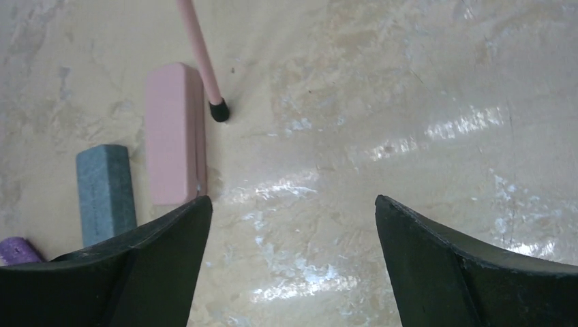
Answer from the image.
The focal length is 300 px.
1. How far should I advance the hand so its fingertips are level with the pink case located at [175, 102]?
7.8in
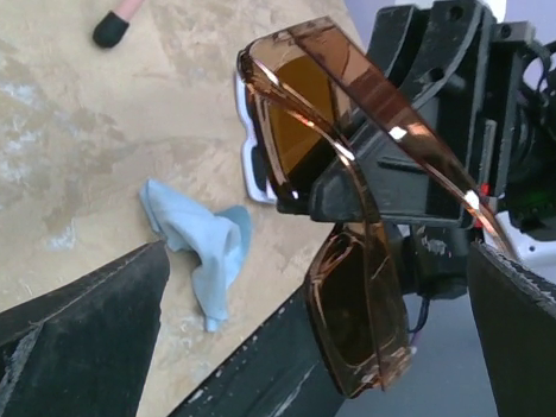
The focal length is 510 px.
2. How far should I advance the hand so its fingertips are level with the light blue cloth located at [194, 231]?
5.3in
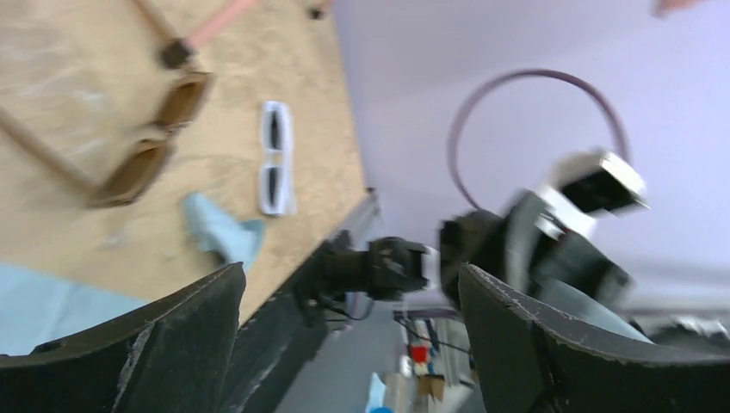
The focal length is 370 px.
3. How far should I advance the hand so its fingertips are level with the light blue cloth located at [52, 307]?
1.0in
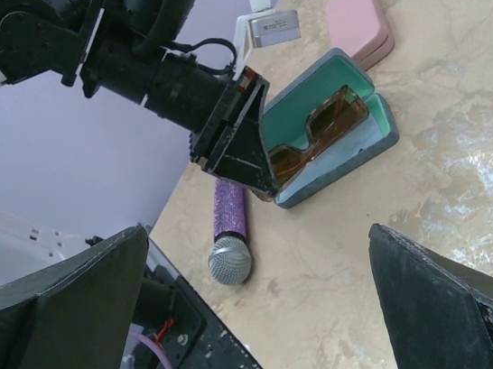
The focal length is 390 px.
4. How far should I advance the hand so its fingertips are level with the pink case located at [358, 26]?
15.2in
